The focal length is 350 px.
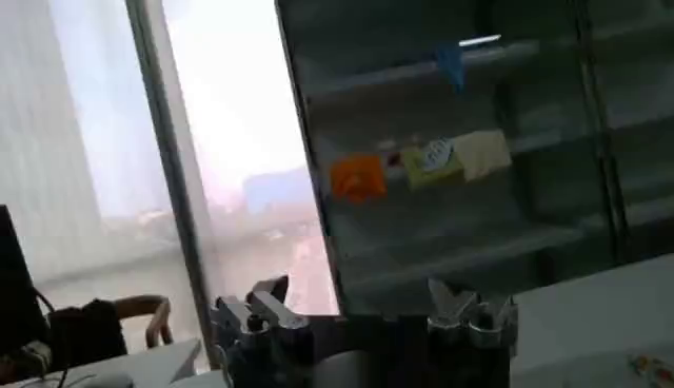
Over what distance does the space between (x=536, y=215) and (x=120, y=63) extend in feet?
6.938

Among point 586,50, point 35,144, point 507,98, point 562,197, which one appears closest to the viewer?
point 586,50

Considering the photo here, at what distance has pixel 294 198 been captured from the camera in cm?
175.5

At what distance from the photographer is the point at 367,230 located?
5.153 ft

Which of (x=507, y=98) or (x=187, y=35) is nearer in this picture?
(x=507, y=98)

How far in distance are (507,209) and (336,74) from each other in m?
1.008

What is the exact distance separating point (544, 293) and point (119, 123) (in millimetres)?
1919

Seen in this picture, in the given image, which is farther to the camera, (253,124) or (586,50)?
(253,124)

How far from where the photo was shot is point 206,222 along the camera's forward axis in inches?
69.10

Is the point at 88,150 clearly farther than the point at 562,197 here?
Yes

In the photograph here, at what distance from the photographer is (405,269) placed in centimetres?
123.3

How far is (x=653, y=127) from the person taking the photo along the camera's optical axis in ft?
4.866

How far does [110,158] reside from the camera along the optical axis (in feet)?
5.687

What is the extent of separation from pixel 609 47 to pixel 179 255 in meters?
2.124

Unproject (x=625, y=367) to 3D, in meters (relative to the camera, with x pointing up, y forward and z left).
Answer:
(-0.206, 0.422, -0.351)

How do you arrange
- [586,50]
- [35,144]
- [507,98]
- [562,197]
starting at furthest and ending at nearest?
[35,144] → [507,98] → [562,197] → [586,50]

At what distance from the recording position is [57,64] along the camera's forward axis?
170.4 cm

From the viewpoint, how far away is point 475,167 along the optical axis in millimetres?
1208

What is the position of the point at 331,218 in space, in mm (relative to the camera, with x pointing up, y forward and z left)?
(-91, 1559, 31)

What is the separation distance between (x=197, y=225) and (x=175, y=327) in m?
0.542

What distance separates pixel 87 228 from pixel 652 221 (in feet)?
8.090

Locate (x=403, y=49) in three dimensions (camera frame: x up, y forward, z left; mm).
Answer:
(690, 1601, -303)

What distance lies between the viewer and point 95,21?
1.709 metres
